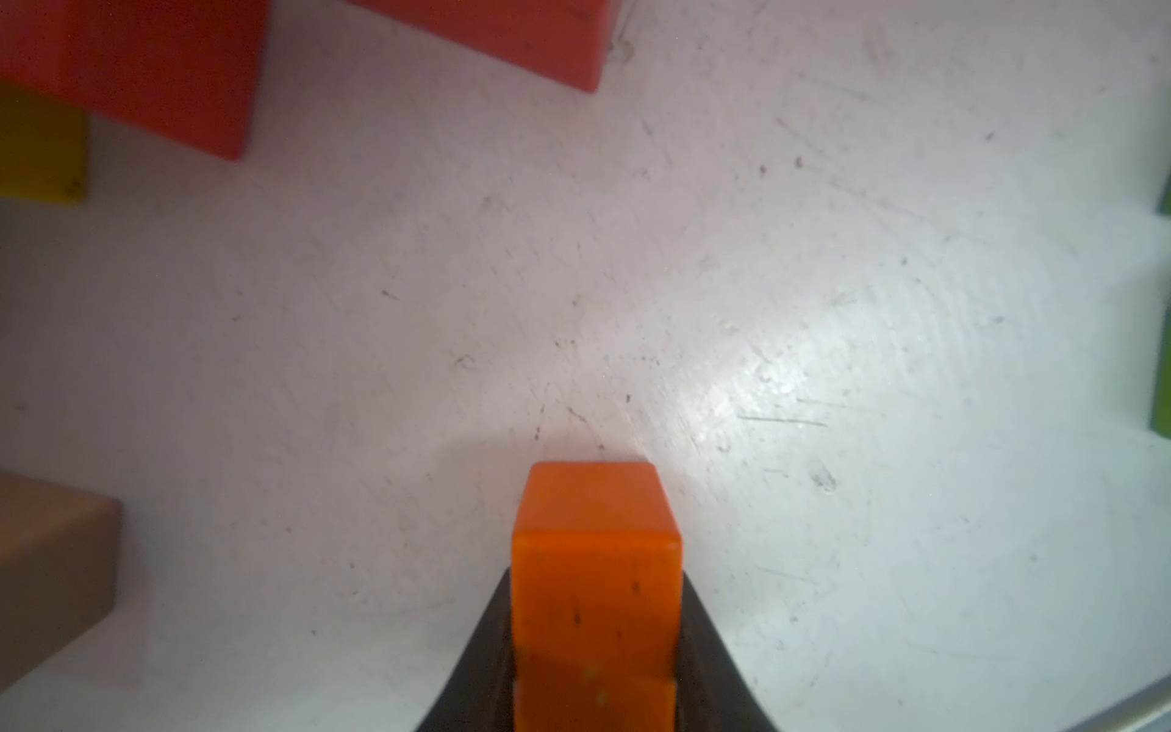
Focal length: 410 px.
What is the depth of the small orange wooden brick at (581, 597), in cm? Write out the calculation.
Real size ≈ 2.9 cm
Edges: (512, 597), (680, 597)
Size in the image = 680 - 512 = 168 px
Depth = focal length × real size / size in the image = 410 × 2.9 / 168 = 7.1 cm
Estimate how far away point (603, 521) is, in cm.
7.1
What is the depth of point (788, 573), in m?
0.103
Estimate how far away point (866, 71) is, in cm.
8.2
